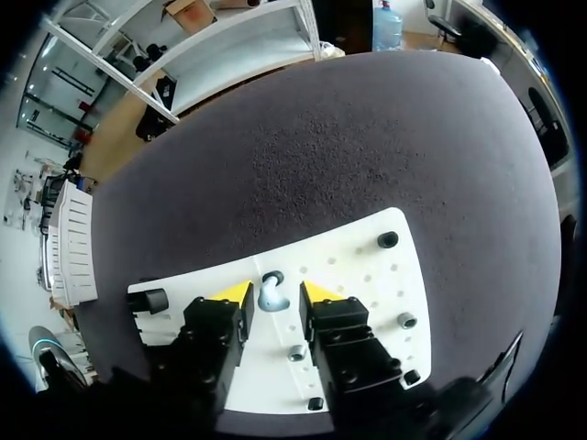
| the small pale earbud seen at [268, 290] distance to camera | 9.6 cm. |
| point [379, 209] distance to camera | 13.0 cm. |
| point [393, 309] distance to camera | 10.8 cm. |
